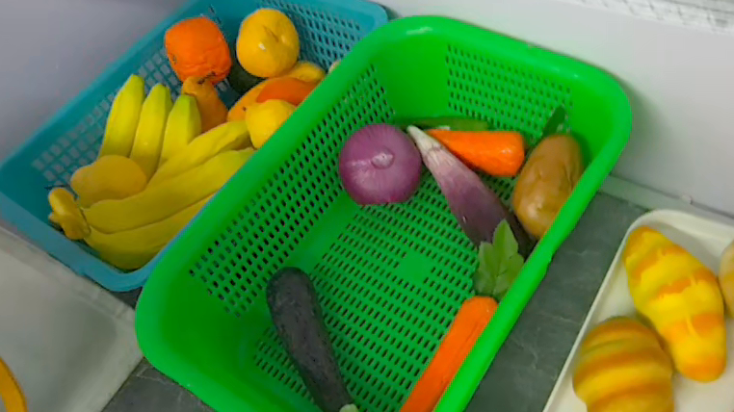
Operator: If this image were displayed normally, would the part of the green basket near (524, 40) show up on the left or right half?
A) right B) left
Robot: A)
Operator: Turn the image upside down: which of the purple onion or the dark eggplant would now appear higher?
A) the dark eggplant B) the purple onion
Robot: A)
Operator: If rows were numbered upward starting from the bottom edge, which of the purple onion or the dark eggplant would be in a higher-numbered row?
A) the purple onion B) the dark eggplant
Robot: A)
